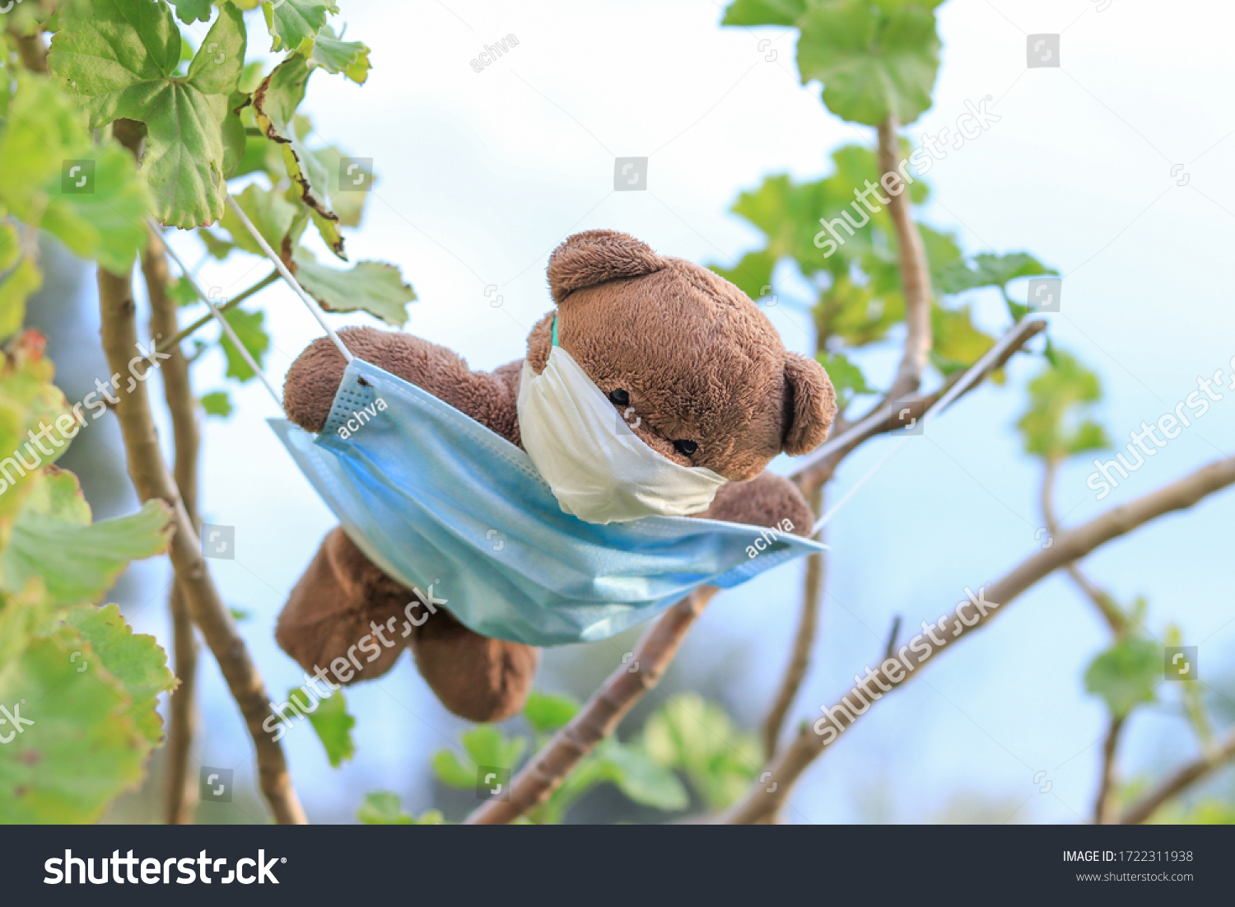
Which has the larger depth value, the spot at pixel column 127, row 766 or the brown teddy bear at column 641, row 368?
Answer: brown teddy bear at column 641, row 368
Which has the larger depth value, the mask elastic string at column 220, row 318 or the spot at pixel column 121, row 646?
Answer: mask elastic string at column 220, row 318
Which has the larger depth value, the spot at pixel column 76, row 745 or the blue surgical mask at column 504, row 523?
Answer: blue surgical mask at column 504, row 523
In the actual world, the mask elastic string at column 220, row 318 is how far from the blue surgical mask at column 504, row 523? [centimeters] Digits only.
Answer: 10.3
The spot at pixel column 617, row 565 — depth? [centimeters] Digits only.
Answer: 39.4
